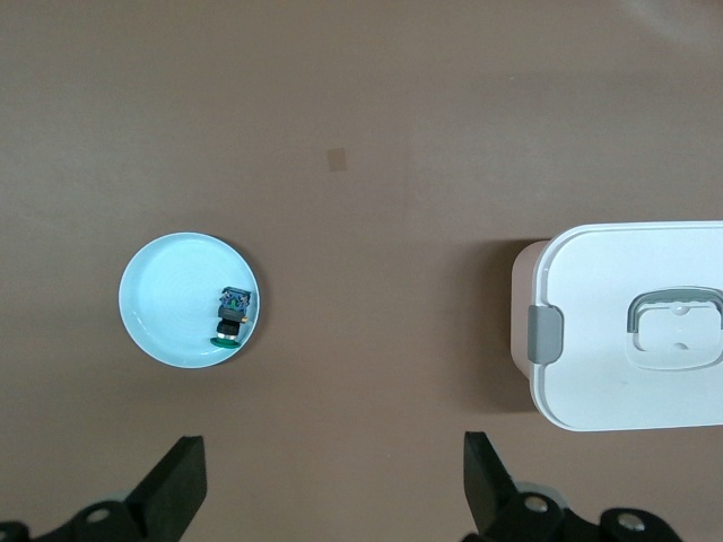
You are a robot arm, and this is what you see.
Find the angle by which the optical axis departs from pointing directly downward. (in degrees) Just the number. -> 6
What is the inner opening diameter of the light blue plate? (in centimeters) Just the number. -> 18
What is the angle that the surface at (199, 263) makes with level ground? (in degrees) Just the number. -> 2
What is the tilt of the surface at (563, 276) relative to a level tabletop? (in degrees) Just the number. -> 2
